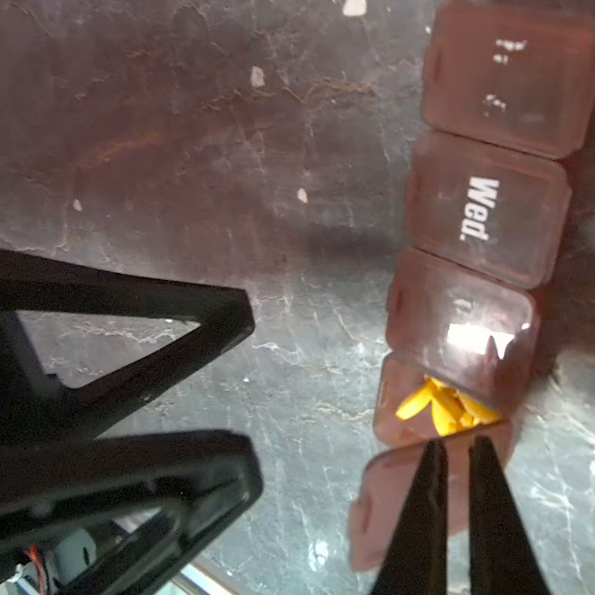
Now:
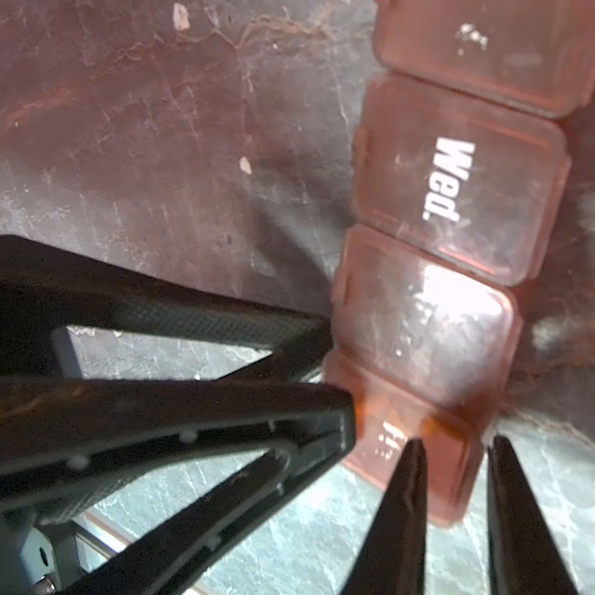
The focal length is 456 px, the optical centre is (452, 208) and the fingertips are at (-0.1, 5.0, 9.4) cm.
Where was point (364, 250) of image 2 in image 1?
[413, 268]
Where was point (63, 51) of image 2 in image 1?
[155, 101]
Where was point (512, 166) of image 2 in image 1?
[527, 196]
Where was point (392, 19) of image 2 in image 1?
[435, 92]
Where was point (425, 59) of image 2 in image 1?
[460, 120]
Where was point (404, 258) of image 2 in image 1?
[445, 272]
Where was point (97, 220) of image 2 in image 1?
[169, 241]
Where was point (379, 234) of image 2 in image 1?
[425, 254]
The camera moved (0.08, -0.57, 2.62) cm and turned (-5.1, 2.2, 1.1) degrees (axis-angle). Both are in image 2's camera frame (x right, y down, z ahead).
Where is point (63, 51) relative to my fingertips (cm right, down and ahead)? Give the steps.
Same point in image 1: (155, 101)
Lens distortion: small
Without the rotation = (155, 101) rotated by (5.1, -2.2, -1.1) degrees = (119, 60)
Parallax in x = 119 − 63 = 56 px
Pixels from centre = 119 − 452 = -333 px
Depth = (focal length × move right − pixels from centre × move ahead) / parallax = (456 × 0.08 − (-333) × 2.62) / 56 = (36.48 − (-872.46)) / 56 = 908.94 / 56 = 16.2 cm
Right of the camera ≈ -13.9 cm
Down from the camera ≈ -5.3 cm
From the fingertips = (right, down, depth) − fingertips = (-13.9, -5.3, 16.2) − (-0.1, 5.0, 9.4) = (-13.8, -10.3, 6.8) cm
Between the fingers? no
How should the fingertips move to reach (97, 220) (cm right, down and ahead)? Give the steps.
Same point in image 1: (169, 241)
Lens distortion: small
Without the rotation = (169, 241) rotated by (5.1, -2.2, -1.1) degrees = (145, 206)
Parallax in x = 145 − 97 = 48 px
Pixels from centre = 145 − 452 = -307 px
Depth = (focal length × move right − pixels from centre × move ahead) / parallax = (456 × 0.08 − (-307) × 2.62) / 48 = (36.48 − (-804.34)) / 48 = 840.82 / 48 = 17.5 cm
Right of the camera = (x − centre x) × depth / focal length = (97 − 452) × 17.5 / 456 = -13.6 cm
Down from the camera = (y − centre y) × depth / focal length = (220 − 208) × 17.5 / 456 = 0.5 cm
From the fingertips = (right, down, depth) − fingertips = (-13.6, 0.5, 17.5) − (-0.1, 5.0, 9.4) = (-13.5, -4.5, 8.1) cm
Between the fingers? no
